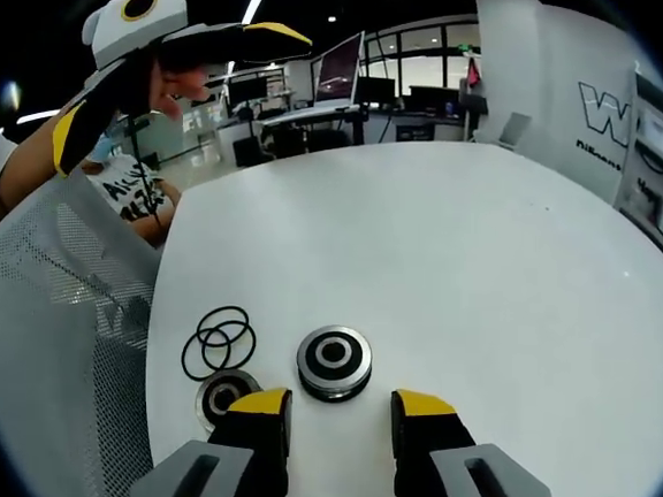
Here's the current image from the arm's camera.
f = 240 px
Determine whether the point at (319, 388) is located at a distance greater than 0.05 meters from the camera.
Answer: Yes.
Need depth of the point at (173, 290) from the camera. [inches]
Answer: ~7.9 inches.
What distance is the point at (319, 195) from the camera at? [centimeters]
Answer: ~33.4 centimeters.
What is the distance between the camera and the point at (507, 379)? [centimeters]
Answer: ~10.9 centimeters.
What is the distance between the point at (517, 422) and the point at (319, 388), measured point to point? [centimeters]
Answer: ~12.3 centimeters.
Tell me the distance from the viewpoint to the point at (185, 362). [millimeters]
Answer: ~139 millimeters.
